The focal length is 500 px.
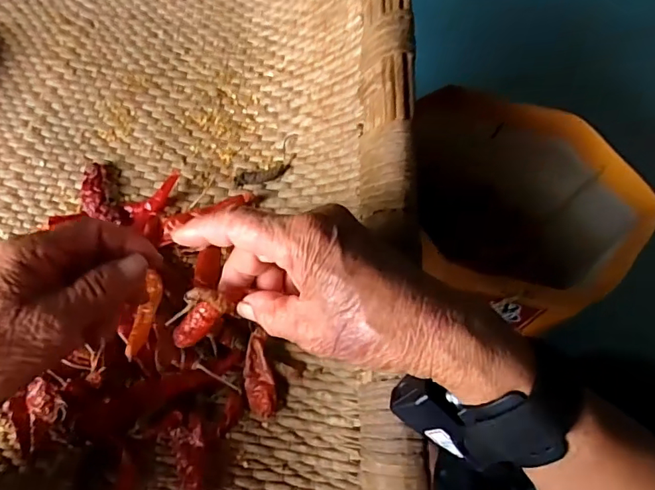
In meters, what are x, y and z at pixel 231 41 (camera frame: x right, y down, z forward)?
(-0.094, -0.198, 0.483)

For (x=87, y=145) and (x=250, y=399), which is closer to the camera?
(x=250, y=399)

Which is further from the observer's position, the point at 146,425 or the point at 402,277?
the point at 146,425

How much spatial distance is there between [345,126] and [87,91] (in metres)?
0.23

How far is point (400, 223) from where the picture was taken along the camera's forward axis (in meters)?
0.33

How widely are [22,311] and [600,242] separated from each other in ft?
2.02

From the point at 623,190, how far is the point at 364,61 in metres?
0.37

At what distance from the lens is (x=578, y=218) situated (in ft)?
2.09

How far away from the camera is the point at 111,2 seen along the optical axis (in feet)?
1.59

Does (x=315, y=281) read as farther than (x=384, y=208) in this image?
No

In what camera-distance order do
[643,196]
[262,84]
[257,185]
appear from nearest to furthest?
[257,185] < [262,84] < [643,196]

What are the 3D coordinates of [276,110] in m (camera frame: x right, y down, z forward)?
(-0.046, -0.119, 0.440)

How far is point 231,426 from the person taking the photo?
1.070 feet

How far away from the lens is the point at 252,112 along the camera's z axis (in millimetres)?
444

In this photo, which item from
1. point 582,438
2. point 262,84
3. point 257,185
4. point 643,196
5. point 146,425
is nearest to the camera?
point 582,438

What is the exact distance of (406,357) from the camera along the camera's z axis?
0.718ft

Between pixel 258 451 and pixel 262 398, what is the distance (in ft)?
0.11

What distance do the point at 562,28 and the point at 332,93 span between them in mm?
1062

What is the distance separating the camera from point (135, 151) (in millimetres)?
414

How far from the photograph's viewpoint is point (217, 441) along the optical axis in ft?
1.06

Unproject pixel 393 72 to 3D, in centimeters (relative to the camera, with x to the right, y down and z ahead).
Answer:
(4.7, -12.4, 35.5)

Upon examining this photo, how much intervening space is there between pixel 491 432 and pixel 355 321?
0.251 ft

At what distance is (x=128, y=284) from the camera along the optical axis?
0.868 ft
